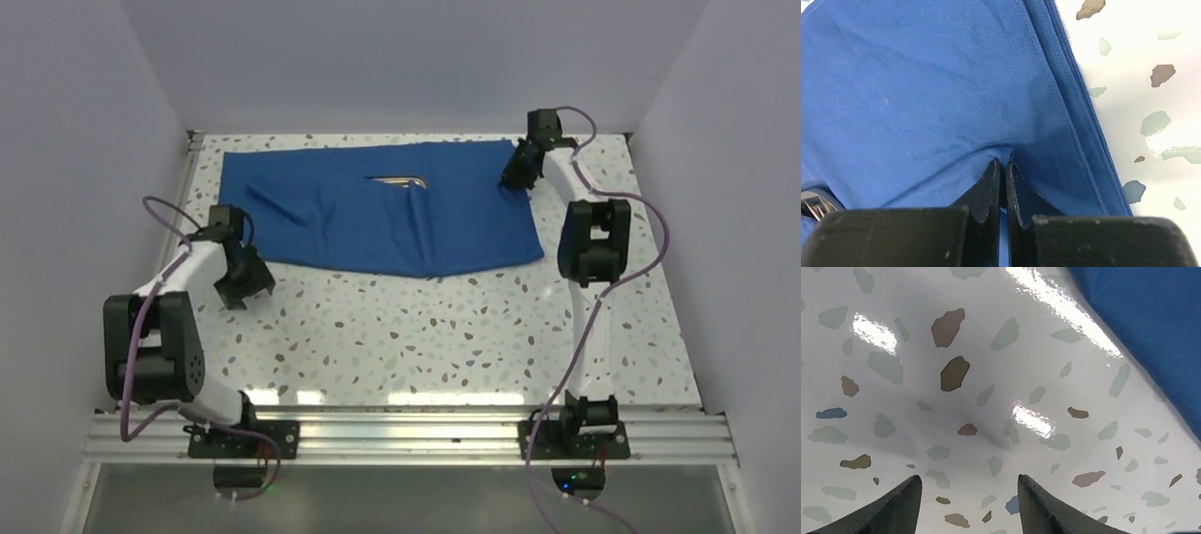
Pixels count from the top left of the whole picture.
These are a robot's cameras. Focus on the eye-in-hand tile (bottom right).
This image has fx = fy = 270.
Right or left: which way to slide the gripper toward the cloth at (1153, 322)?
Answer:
Right for the cloth at (1153, 322).
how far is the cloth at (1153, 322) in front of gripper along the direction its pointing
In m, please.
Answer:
Approximately 0.04 metres.
